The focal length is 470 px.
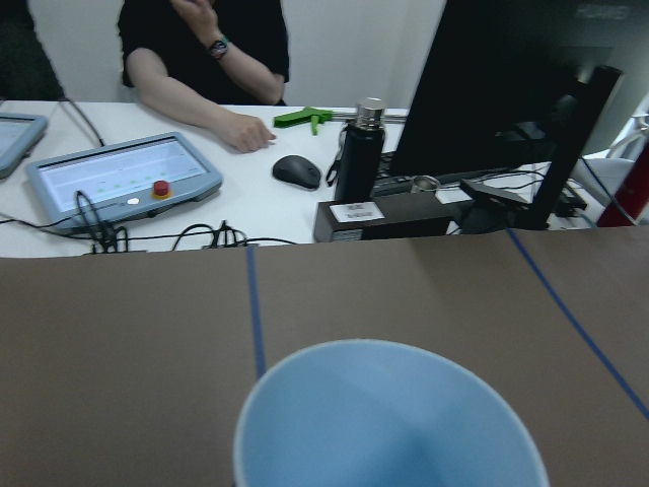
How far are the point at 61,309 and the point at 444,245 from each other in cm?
48.9

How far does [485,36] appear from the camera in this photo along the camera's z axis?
1.945 ft

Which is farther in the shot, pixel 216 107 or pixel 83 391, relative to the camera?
pixel 216 107

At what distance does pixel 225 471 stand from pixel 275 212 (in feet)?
1.63

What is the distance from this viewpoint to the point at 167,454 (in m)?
0.41

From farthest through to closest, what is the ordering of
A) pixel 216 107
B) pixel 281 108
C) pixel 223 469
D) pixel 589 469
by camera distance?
pixel 281 108 → pixel 216 107 → pixel 589 469 → pixel 223 469

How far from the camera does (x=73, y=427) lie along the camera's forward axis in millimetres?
414

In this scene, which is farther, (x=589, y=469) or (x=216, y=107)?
(x=216, y=107)

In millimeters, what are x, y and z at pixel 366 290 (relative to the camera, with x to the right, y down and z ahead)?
(52, 61, 579)

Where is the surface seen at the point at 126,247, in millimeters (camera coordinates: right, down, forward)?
(-299, 8, 704)

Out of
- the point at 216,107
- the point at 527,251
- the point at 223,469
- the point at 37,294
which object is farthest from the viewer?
the point at 216,107

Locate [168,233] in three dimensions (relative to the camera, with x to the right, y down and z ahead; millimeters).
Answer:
(-252, -13, 756)

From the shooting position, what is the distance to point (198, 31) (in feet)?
3.45

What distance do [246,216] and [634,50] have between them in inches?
25.41

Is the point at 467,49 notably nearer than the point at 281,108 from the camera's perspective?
Yes

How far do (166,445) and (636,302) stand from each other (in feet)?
1.97

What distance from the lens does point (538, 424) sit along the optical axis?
47.0 cm

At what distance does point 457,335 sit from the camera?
1.784 feet

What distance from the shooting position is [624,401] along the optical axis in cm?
50.3

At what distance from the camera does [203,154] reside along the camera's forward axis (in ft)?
3.07

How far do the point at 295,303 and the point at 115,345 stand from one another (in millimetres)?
197

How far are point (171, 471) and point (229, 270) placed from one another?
0.794 feet

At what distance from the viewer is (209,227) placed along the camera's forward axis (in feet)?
2.45
